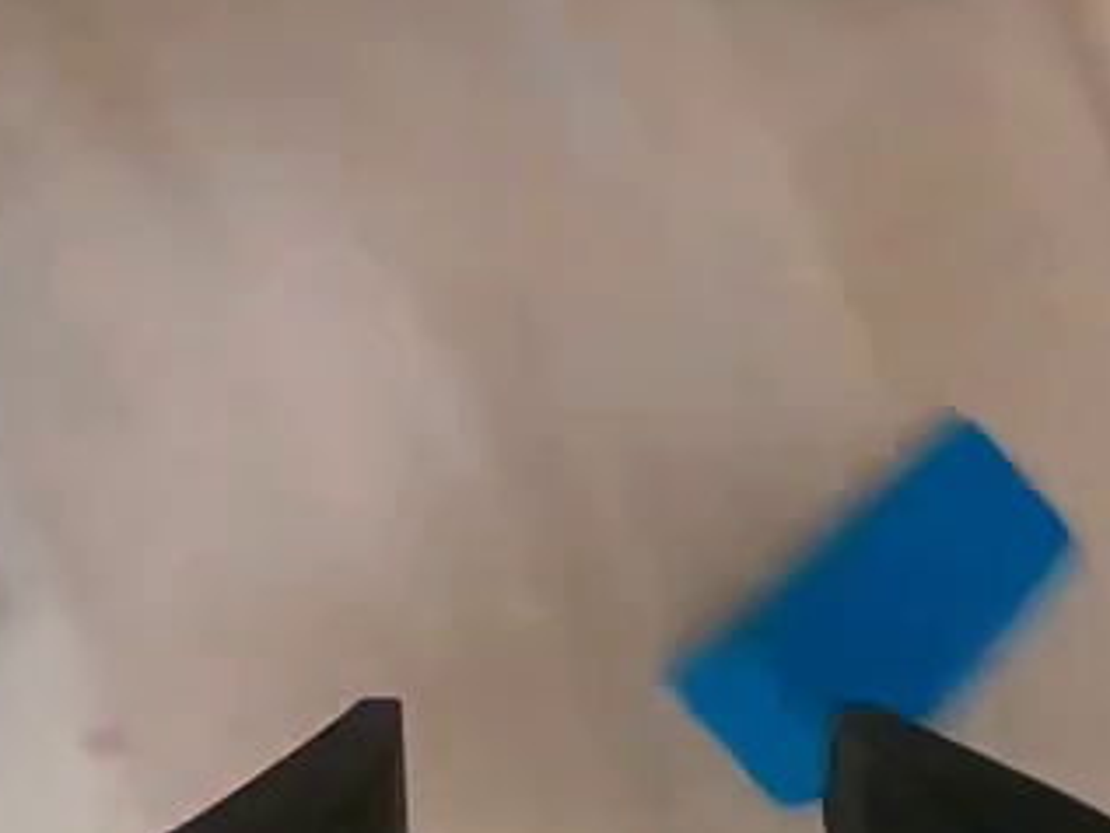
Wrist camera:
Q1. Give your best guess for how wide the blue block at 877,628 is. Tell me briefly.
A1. Around 2.9 cm across.

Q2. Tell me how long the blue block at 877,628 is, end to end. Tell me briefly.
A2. It comes to about 6.3 cm.

